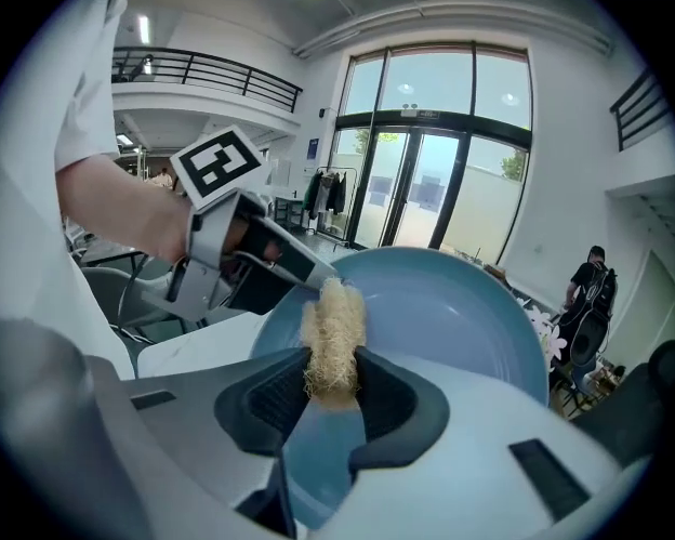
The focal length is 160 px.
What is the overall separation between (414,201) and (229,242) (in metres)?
2.867

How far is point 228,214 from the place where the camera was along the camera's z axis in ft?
0.319

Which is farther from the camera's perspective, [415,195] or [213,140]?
[415,195]

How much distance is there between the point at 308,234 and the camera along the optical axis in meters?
3.699

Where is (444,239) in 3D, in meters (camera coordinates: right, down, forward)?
(1.637, -0.459, 2.243)

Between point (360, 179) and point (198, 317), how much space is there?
329.2 cm

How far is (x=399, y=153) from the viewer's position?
2.320 m

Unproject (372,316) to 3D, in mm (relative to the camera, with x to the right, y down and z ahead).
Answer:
(36, 48, 162)

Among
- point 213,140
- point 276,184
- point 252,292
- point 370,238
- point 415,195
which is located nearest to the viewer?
point 213,140

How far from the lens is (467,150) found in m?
1.673

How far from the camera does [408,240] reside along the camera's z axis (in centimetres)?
262.1

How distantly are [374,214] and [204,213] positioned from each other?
3.089 metres

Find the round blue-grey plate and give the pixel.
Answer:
(465, 318)

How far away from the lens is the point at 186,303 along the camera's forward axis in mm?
103

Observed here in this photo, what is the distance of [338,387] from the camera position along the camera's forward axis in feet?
0.268

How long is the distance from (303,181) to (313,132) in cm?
113.6

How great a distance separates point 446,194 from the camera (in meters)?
2.059

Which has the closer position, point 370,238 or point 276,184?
point 370,238
